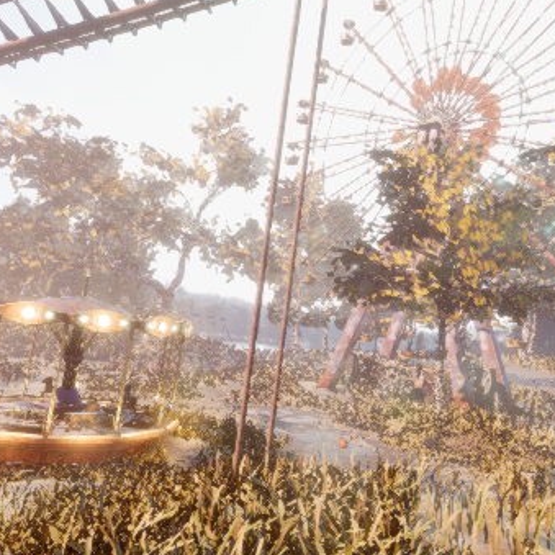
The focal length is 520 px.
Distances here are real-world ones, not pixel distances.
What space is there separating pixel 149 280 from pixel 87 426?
5126 cm

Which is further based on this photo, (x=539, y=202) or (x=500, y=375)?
(x=500, y=375)

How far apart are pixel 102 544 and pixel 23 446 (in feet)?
31.6

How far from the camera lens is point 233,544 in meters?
7.88

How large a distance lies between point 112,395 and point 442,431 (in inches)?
782

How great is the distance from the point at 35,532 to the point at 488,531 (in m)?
9.06

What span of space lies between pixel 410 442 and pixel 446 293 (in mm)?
9118

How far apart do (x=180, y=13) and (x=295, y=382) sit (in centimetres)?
3849

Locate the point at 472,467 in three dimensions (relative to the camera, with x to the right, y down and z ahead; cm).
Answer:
(974, 940, 2507)

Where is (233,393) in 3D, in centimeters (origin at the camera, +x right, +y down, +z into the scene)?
(-322, 925, 4248)

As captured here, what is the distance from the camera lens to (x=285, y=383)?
4768 centimetres

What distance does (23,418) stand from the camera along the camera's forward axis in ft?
61.2

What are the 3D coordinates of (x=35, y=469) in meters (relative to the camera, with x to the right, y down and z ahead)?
(-6.93, 5.60, 16.32)

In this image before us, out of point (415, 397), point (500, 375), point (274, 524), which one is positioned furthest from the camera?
point (415, 397)

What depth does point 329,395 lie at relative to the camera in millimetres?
46453

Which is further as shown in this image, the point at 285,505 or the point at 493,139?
the point at 493,139

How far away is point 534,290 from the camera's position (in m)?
31.0

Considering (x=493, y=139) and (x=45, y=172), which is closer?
(x=493, y=139)

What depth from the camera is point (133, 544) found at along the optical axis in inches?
296

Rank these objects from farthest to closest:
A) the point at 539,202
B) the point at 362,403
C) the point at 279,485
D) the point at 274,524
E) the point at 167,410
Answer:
the point at 362,403
the point at 539,202
the point at 167,410
the point at 279,485
the point at 274,524

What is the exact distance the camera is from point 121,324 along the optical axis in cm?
1700

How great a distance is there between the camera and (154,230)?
223ft

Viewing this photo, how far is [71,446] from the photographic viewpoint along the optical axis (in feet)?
53.9
